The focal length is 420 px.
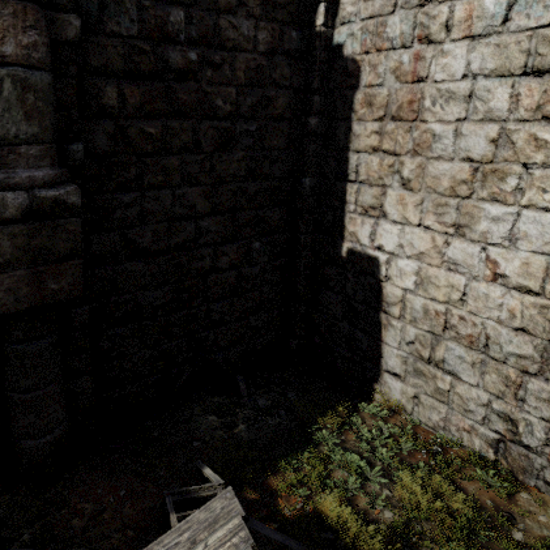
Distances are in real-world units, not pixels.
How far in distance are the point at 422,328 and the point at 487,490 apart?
1995 mm

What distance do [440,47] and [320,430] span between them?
542 cm

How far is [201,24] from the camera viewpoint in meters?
5.30

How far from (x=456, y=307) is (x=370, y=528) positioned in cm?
282

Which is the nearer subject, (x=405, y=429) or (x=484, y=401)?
(x=484, y=401)

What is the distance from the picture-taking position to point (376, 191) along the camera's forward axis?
20.7ft

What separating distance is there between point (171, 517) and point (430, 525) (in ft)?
9.05

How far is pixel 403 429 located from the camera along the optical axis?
6410 millimetres

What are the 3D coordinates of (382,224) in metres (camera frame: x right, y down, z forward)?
(1.57, -0.80, 6.34)

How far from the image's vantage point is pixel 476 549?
455 centimetres

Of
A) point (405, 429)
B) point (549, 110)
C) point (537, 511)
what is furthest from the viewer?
point (405, 429)

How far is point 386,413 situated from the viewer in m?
6.83

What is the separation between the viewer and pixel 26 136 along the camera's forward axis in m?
3.86

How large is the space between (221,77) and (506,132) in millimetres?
3706

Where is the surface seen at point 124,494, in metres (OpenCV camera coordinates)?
(-1.78, 2.53, 5.01)

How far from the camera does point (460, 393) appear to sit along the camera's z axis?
5972 millimetres

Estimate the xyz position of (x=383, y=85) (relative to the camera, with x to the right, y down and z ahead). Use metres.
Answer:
(1.54, -2.75, 5.91)

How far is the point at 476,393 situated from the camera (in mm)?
5800

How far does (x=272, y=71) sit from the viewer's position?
6224 millimetres

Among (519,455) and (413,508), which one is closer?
(413,508)

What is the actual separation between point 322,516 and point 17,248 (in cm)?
423

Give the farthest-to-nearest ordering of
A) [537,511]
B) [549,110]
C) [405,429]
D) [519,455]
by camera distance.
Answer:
[405,429]
[519,455]
[537,511]
[549,110]

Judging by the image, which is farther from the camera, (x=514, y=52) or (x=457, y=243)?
(x=457, y=243)
